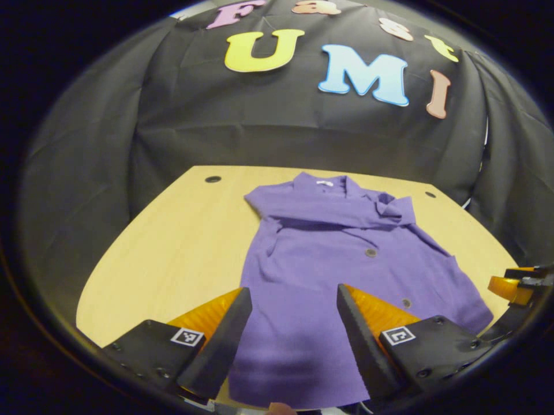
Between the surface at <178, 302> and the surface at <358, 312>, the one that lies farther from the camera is the surface at <178, 302>.
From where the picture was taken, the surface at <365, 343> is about 0.058 metres away.
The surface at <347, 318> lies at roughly 0.095 metres from the camera.
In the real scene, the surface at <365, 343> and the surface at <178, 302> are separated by 0.248 metres, point to point.
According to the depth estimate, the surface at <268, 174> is 0.657 metres from the camera.
